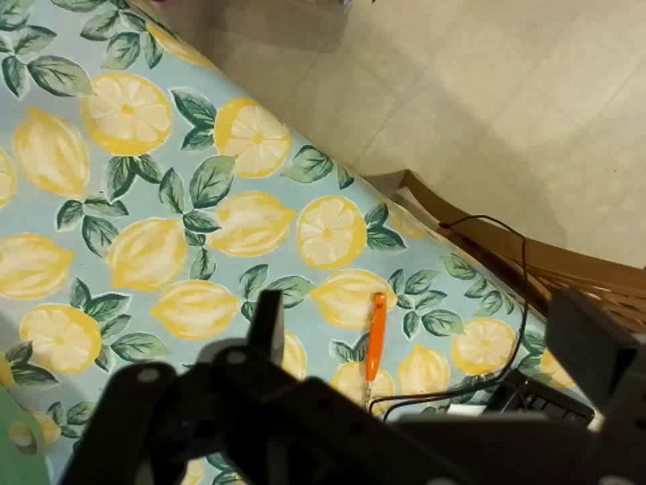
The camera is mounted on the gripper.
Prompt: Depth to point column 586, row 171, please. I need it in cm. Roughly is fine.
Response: 132cm

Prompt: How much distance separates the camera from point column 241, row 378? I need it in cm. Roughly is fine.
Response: 11cm

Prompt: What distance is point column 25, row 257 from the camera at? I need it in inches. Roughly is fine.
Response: 19in

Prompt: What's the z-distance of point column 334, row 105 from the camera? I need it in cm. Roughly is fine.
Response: 122cm

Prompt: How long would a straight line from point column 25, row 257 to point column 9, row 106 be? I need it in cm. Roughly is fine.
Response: 14cm

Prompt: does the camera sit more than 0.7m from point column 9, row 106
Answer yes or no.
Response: no

